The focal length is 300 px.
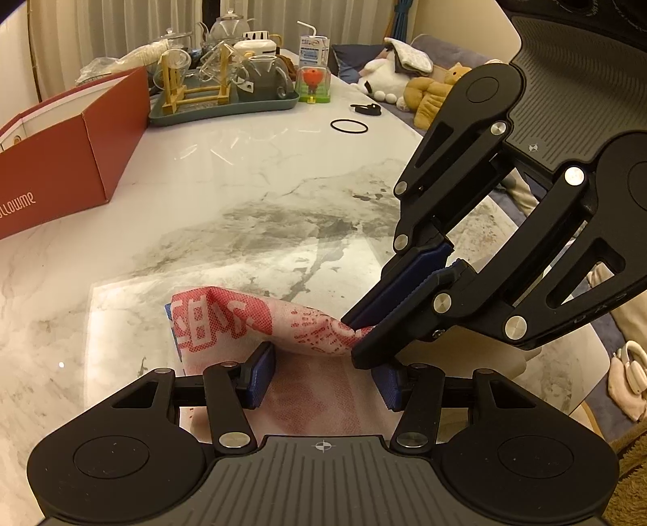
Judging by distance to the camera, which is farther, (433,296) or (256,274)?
(256,274)

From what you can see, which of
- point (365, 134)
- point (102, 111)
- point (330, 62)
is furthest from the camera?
point (330, 62)

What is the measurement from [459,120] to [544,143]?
52 millimetres

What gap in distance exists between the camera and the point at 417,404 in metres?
0.08

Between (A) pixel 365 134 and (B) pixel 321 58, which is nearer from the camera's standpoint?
(A) pixel 365 134

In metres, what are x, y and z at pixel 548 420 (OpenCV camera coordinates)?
(0.058, 0.036, 0.055)

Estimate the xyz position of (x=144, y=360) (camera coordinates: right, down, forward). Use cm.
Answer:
(-11.3, 5.1, 16.1)

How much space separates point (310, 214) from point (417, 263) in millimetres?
145

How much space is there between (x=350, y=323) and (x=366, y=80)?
186.0 centimetres

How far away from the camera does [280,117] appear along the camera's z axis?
410mm

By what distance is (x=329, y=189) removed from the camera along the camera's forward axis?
0.29 meters

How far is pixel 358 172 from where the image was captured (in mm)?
321

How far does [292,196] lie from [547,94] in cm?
23.0

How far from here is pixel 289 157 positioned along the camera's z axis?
32.9cm

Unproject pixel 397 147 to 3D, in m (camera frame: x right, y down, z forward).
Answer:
(0.101, -0.182, 0.379)

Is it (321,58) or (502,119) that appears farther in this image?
(321,58)

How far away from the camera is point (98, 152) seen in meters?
0.22

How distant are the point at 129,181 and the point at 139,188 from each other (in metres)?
0.03

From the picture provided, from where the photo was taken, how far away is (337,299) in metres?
0.21

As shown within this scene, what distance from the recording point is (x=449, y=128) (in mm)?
138

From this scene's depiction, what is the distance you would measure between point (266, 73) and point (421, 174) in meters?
0.42

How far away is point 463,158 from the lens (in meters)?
0.13

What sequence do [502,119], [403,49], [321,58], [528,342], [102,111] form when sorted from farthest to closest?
[403,49]
[321,58]
[102,111]
[502,119]
[528,342]
